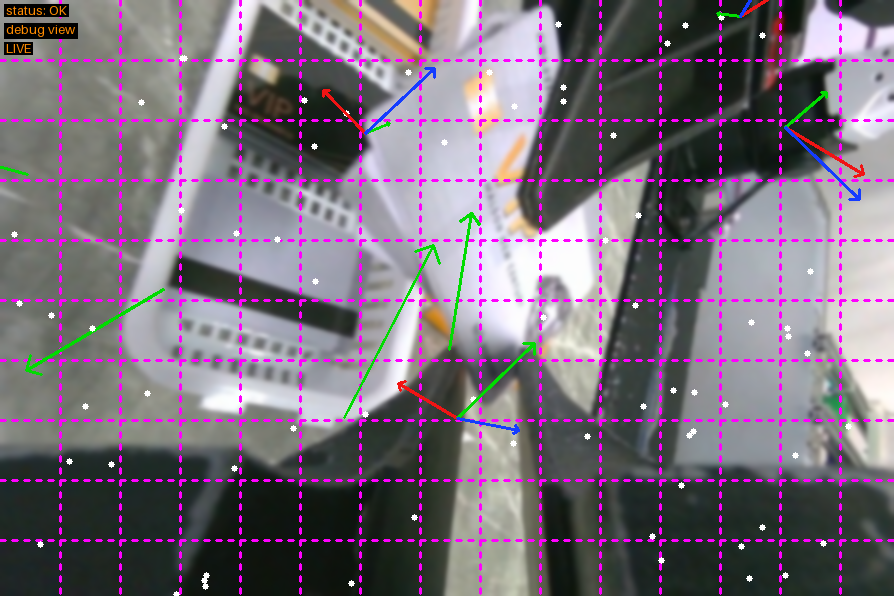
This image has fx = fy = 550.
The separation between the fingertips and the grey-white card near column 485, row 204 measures 2 inches.
